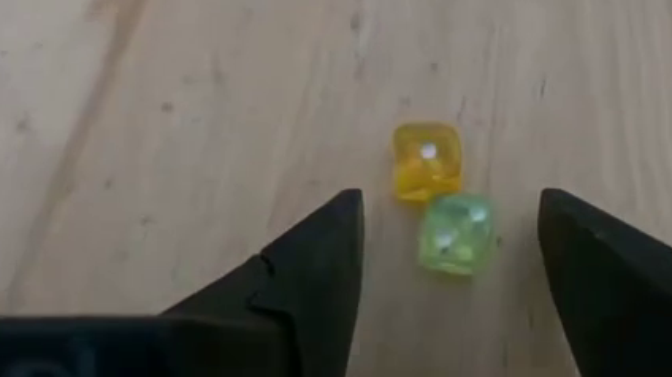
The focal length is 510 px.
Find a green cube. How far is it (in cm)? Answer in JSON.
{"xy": [455, 232], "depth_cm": 10.4}
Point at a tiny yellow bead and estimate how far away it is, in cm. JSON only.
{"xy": [427, 143], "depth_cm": 10.8}
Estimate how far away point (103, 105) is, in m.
0.12
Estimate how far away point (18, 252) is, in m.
0.10
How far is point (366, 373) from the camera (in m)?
0.10
